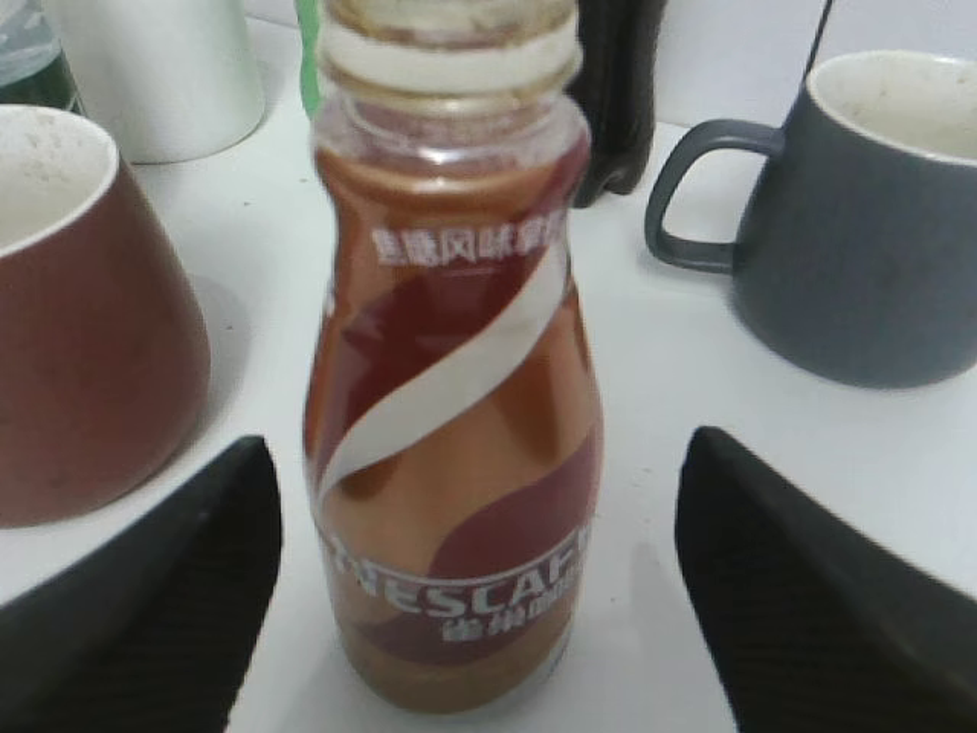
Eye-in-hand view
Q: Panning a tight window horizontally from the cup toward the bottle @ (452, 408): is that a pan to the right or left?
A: left
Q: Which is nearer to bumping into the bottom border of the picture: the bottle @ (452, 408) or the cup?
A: the bottle
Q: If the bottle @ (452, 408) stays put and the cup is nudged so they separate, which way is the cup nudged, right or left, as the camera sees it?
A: right
